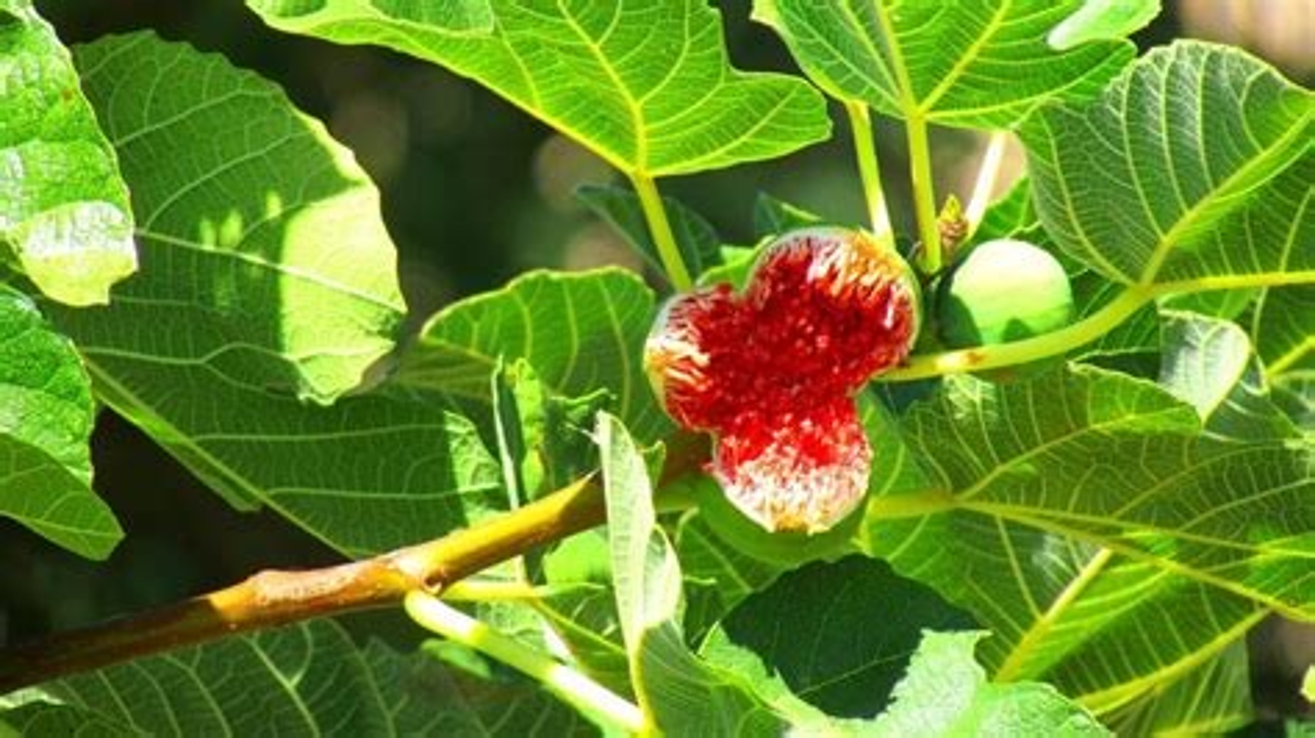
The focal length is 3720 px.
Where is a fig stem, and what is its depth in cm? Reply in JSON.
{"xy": [1022, 348], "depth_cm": 69.7}
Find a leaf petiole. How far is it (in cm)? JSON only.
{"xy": [922, 192], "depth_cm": 70.4}
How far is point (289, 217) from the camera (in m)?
0.76
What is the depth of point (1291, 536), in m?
0.75
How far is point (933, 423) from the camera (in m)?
0.75
